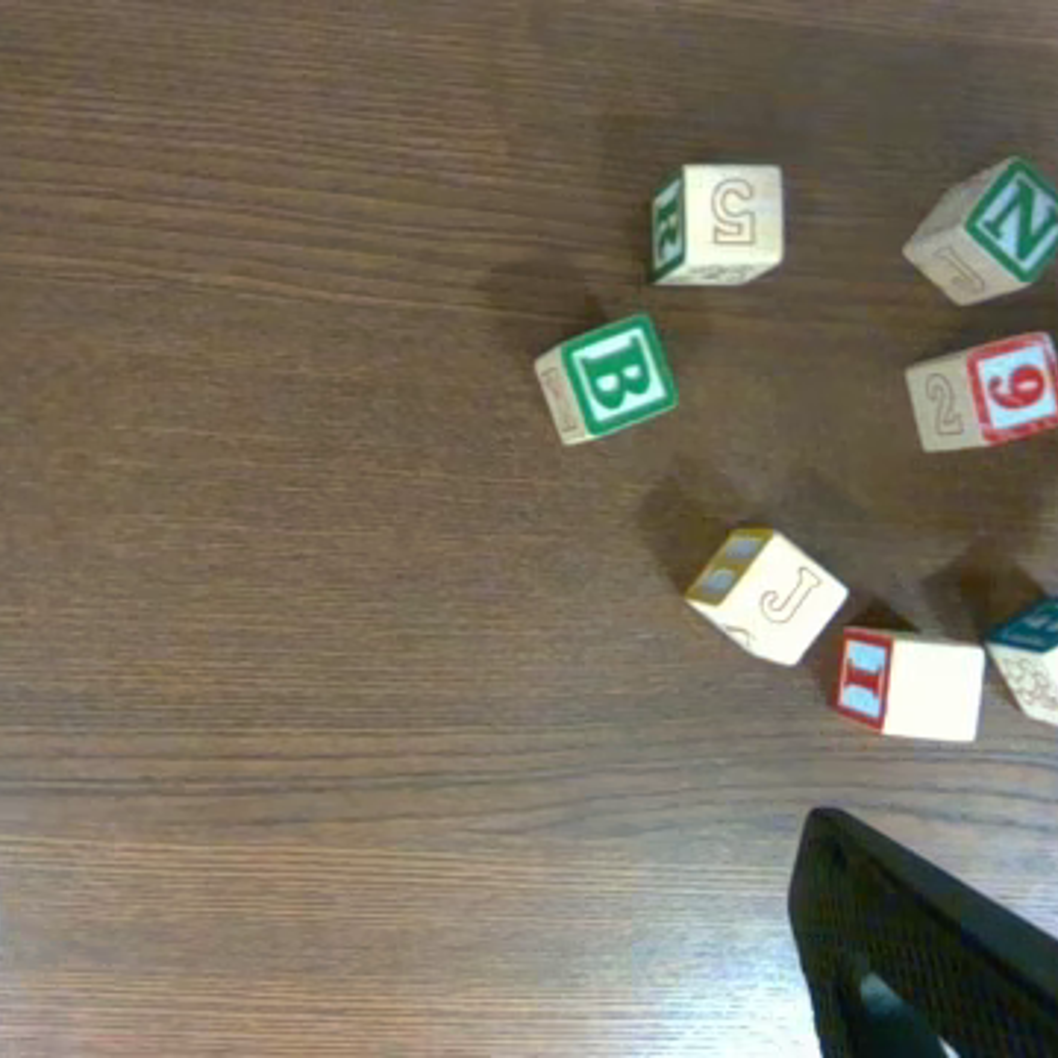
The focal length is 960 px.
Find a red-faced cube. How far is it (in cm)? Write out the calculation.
Position in the image: (988, 395)
Opposite edges: (976, 347), (999, 441)
Apparent size = √((999 - 976)² + (441 - 347)²) = 97 px
Actual size ≈ 3.0 cm
Distance from the camera = focal length · actual size / apparent size = 960 · 3.0 / 97 = 29.7 cm
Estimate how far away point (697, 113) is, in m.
0.317
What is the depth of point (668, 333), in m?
0.318
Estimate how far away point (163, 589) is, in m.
0.306
